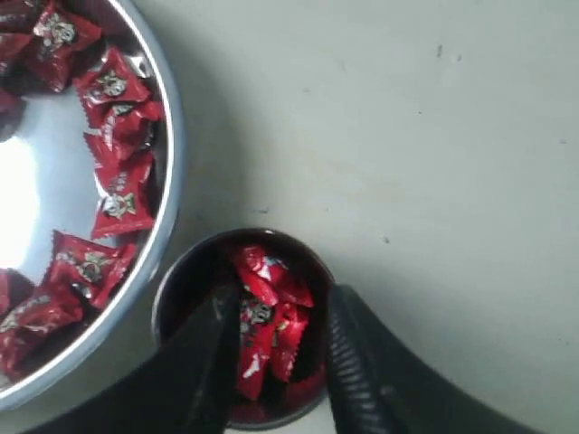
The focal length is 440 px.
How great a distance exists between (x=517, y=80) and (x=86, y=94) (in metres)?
0.233

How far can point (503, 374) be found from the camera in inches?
8.85

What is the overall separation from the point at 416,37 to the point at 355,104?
54mm

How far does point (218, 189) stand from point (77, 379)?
112 millimetres

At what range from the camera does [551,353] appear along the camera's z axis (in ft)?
0.748

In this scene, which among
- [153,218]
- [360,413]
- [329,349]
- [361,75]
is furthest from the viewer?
[361,75]

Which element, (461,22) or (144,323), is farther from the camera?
(461,22)

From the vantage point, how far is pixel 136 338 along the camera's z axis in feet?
0.716

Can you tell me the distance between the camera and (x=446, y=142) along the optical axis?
0.246 m

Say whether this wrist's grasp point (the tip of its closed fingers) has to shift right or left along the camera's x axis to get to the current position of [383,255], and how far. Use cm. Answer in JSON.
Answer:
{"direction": "right", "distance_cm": 5.0}

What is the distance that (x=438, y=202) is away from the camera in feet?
0.785

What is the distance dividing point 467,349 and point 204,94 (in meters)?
0.190

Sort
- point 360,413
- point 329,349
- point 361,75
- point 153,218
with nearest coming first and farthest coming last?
point 360,413
point 329,349
point 153,218
point 361,75

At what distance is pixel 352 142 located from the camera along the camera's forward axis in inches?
9.55

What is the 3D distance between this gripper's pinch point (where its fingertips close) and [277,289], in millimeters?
51

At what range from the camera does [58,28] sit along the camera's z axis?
0.225 metres

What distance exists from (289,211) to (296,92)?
0.066 m

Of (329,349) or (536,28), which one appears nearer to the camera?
(329,349)

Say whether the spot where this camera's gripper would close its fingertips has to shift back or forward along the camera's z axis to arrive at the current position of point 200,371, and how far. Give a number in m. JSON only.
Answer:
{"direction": "back", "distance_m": 0.044}

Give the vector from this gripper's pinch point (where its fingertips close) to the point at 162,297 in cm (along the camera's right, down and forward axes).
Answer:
(-4.2, 0.2, 3.2)

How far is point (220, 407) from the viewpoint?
0.299 feet

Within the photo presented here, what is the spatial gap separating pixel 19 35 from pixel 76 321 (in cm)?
14.3

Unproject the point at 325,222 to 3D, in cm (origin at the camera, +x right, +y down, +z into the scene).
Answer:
(1.9, 1.3, 23.4)

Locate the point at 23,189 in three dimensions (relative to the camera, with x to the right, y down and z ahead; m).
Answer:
(-0.132, -0.004, 0.225)

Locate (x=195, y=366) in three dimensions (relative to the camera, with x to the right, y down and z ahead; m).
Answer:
(-0.016, 0.029, 0.077)

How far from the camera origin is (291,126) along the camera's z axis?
24.2 cm

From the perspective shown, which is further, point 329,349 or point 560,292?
point 560,292
